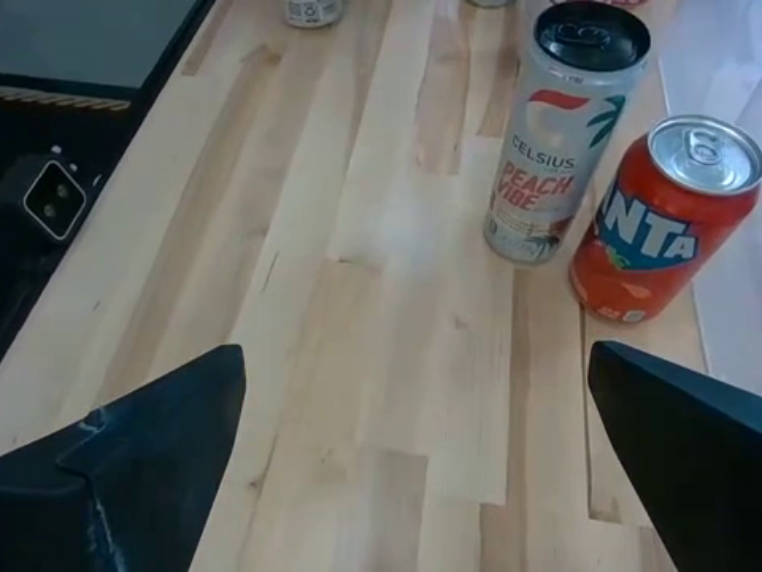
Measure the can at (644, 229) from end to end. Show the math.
Physical size ≈ 12.8 cm
Opposite edges: (581, 302), (735, 127)
Size in pixels = √((735 - 581)² + (302 - 127)²) = 233 px
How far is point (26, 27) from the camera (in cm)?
187.5
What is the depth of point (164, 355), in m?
0.33
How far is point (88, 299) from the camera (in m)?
0.35
